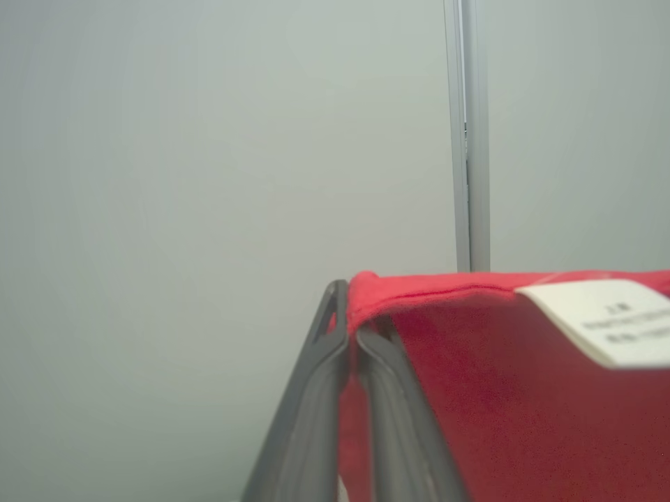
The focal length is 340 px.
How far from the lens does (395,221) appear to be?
2.061ft

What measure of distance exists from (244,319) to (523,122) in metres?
0.633

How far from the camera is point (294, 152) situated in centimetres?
57.9

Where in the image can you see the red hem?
(537, 390)

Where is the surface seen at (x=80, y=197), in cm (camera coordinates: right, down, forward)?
(-38.2, -8.0, 53.3)

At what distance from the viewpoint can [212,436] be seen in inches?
24.68

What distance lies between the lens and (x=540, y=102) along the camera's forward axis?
63.1 centimetres

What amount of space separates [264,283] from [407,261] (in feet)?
0.868

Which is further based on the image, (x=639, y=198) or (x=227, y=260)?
(x=639, y=198)

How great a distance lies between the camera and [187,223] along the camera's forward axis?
1.864 feet

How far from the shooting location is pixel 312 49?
1.813 ft

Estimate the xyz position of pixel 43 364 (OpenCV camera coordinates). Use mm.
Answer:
(-473, 185, 559)

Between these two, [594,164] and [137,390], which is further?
[594,164]

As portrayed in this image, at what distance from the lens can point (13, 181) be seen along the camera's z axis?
51.2 cm

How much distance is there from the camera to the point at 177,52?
0.522m

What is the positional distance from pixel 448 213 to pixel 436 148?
0.122 m

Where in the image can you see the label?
(629, 324)

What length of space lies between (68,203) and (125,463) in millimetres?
461

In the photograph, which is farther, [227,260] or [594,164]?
[594,164]
